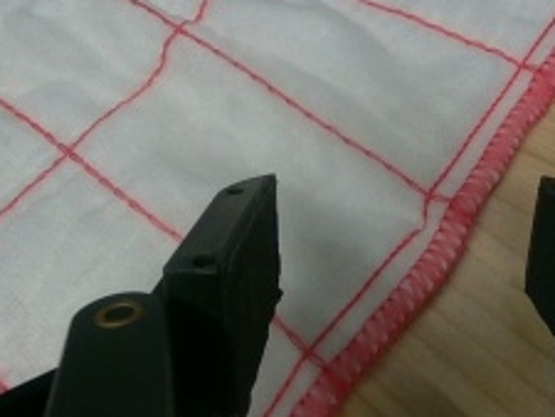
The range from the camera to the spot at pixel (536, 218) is 0.084 m.
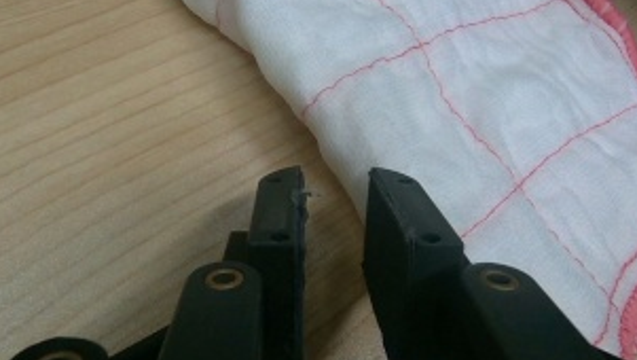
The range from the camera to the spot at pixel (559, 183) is 0.142 m.
